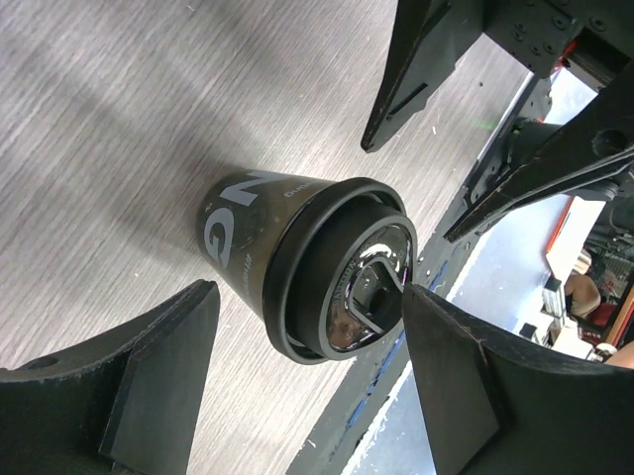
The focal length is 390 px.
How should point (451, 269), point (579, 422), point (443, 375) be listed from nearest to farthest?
1. point (579, 422)
2. point (443, 375)
3. point (451, 269)

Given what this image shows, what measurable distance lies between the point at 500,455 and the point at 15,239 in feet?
0.647

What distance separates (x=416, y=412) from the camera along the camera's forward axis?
54.7 centimetres

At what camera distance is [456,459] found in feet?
0.306

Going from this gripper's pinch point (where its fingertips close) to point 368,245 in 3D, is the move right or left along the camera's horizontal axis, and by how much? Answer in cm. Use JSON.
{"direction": "right", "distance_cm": 2.3}

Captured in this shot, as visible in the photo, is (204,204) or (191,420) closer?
(191,420)

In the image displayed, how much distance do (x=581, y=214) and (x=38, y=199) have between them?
89.4 cm

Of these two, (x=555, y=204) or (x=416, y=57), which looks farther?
(x=555, y=204)

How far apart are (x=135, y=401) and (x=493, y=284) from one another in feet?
1.970

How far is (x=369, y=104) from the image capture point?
0.956 ft

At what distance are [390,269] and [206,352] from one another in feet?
0.288

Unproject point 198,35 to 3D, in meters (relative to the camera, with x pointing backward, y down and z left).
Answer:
(-0.194, -0.103, 0.060)

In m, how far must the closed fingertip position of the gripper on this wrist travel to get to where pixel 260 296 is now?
0.023

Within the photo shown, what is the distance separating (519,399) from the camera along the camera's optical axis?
65 mm

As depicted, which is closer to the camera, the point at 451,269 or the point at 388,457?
the point at 451,269

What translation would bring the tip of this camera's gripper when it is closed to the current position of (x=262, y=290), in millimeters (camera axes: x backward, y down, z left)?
(-6, 2, 19)

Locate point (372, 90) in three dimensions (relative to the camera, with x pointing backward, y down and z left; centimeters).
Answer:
(-28.9, -11.1, -4.1)

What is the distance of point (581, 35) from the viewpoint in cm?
14.7

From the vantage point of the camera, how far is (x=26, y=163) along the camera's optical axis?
16.3cm

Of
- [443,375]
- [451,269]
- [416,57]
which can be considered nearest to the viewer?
[443,375]

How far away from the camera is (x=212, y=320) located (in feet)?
0.460

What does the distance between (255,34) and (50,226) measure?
0.144m

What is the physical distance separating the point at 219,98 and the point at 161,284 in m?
0.110

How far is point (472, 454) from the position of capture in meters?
0.084

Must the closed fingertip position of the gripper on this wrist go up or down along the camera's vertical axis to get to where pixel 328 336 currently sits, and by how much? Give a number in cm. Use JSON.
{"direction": "down", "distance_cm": 2.2}

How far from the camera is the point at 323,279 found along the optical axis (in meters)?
0.146

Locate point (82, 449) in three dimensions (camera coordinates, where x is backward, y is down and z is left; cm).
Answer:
(-6.5, 3.5, 4.0)
